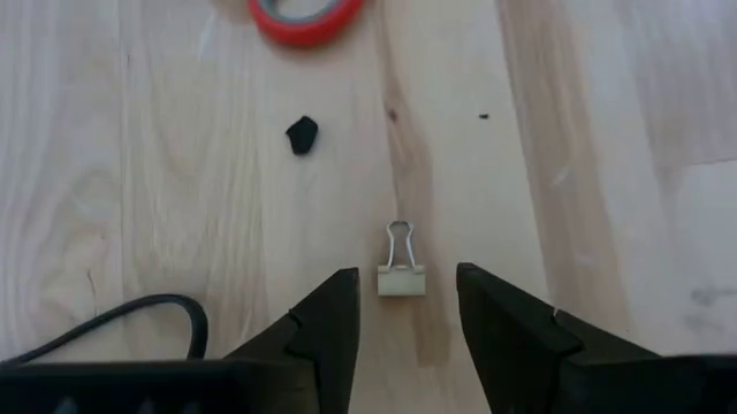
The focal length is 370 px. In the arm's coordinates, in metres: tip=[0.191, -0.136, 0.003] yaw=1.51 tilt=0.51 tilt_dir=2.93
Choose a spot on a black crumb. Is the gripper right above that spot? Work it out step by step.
Black crumb: at (302, 133)
Where the gripper would land: (395, 275)
Gap right in the image ≈ -0.034 m
Gap up in the image ≈ 0.051 m
Image right, in the arm's axes = (cos(yaw), sin(yaw)) = (cos(1.51), sin(1.51)) = (0.061, 0.998)
Image up, in the arm's axes = (-sin(yaw), cos(yaw)) = (-0.998, 0.061)
Move = gap right · image right + gap up · image up = -0.034 · (0.061, 0.998) + 0.051 · (-0.998, 0.061) = (-0.053, -0.031) m
New position = tip + move = (0.191, -0.136) + (-0.053, -0.031) = (0.138, -0.167) m
Length of the move = √((-0.053)² + (-0.031)²) = 0.061 m
Lined up (within 0.02 m)? 0.061 ≥ 0.02, so no
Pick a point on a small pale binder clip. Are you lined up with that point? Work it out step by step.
Small pale binder clip: at (402, 276)
Where the gripper would land: (395, 275)
Gap right in the image ≈ 0.002 m
Gap up in the image ≈ 0.000 m
Image right, in the arm's axes = (cos(yaw), sin(yaw)) = (cos(1.51), sin(1.51)) = (0.061, 0.998)
Image up, in the arm's axes = (-sin(yaw), cos(yaw)) = (-0.998, 0.061)
Move = gap right · image right + gap up · image up = 0.002 · (0.061, 0.998) + 0.000 · (-0.998, 0.061) = (0.000, 0.002) m
New position = tip + move = (0.191, -0.136) + (0.000, 0.002) = (0.191, -0.134) m
Length of the move = √(0.000² + 0.002²) = 0.002 m
Lined up (within 0.02 m)? 0.002 < 0.02, so yes
